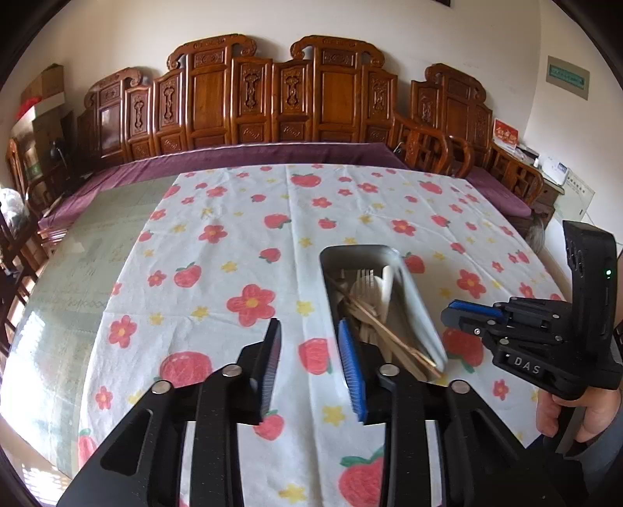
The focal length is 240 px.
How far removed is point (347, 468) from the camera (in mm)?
182

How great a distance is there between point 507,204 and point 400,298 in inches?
42.30

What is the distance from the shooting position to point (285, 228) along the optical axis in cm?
44.7

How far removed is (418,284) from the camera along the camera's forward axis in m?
0.367

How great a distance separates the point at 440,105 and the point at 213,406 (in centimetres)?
168.1

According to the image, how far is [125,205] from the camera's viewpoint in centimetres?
50.5

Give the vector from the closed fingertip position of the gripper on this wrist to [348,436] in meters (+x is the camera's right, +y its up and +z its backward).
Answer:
(0.040, -0.150, -0.079)

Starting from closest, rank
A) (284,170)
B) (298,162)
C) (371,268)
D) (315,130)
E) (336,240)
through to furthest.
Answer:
(371,268) < (336,240) < (284,170) < (298,162) < (315,130)

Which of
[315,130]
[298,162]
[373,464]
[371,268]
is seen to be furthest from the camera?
[315,130]

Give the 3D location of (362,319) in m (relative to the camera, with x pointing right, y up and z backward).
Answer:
(0.063, -0.066, -0.284)

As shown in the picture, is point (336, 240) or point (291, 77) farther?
point (291, 77)

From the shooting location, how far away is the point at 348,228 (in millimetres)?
458

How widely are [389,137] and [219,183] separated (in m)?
1.070

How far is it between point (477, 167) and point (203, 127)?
1.747m

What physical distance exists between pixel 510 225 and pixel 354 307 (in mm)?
651

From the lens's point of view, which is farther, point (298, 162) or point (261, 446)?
point (298, 162)

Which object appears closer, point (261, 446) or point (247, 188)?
point (261, 446)

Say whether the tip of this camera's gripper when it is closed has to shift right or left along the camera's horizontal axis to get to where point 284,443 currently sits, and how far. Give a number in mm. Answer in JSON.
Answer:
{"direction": "left", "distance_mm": 28}

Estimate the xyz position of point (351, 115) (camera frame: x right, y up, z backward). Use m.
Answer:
(0.219, 0.822, -1.119)

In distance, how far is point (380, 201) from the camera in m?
0.544

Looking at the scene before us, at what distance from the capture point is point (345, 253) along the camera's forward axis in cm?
34.6

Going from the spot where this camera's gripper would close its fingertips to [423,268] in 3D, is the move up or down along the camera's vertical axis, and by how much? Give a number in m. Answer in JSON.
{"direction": "up", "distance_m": 0.029}

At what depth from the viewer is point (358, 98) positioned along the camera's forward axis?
106.5 cm

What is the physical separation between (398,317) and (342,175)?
1.478 feet

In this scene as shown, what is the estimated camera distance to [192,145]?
1105mm

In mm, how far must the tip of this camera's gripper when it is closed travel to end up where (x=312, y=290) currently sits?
219

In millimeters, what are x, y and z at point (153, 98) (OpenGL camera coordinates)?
(-904, 960, -899)
